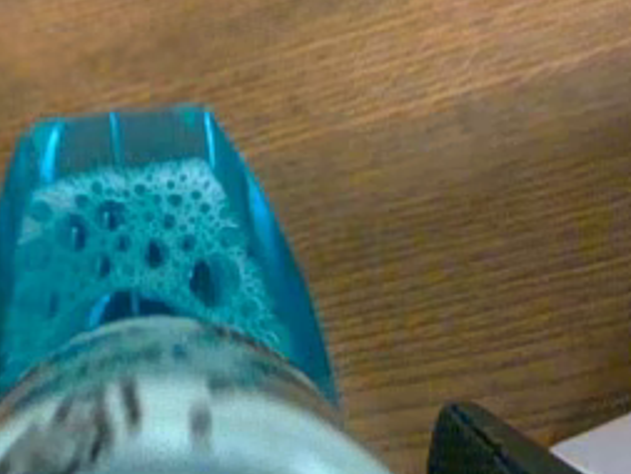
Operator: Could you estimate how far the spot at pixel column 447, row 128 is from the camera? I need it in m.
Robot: The depth is 0.229 meters.
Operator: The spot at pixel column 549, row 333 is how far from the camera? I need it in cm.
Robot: Looks like 23.2 centimeters.
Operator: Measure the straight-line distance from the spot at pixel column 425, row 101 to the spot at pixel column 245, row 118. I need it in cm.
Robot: Around 4.9 centimeters, point to point.
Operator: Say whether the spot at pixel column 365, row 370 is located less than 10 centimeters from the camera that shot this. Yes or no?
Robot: no
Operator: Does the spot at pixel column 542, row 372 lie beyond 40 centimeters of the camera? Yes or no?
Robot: no
